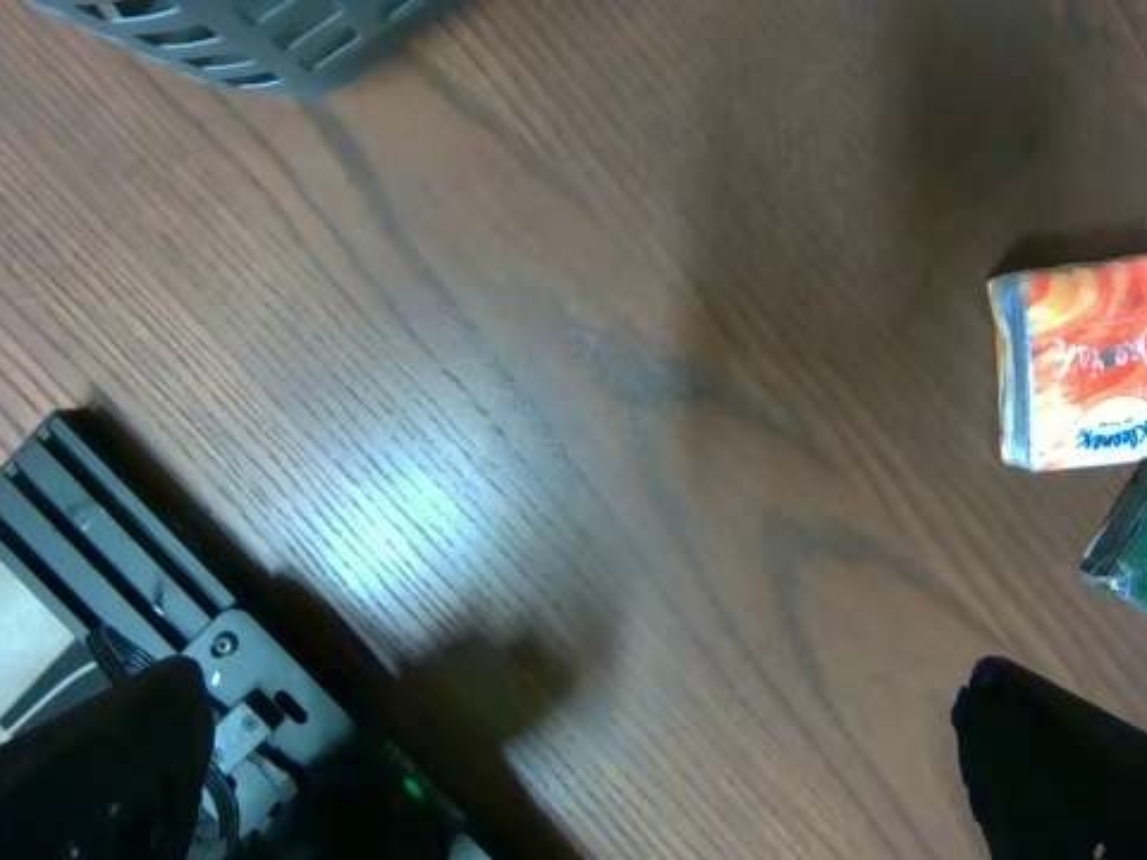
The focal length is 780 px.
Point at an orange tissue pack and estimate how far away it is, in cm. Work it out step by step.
Location: (1078, 311)
Edge pixels: (1073, 267), (1090, 464)
Apparent size = √((1090 − 1073)² + (464 − 267)²) = 198 px
True size ≈ 7.1 cm
Depth = focal length × true size / apparent size = 780 × 7.1 / 198 = 28.0 cm
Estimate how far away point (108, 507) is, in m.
0.306
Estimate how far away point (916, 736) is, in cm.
31.6
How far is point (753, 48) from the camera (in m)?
0.300
